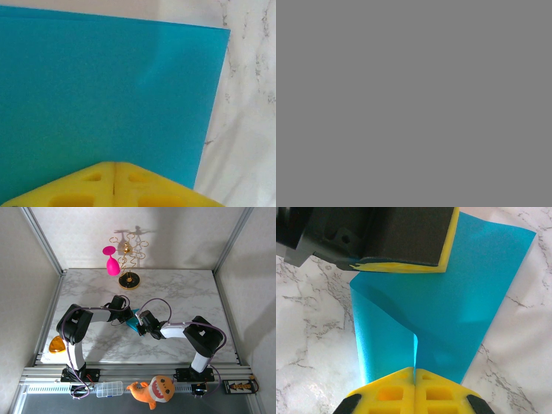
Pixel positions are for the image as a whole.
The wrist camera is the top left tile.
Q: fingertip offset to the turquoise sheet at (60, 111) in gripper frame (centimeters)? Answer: left by 1.4 / up by 3.1 / back by 0.7
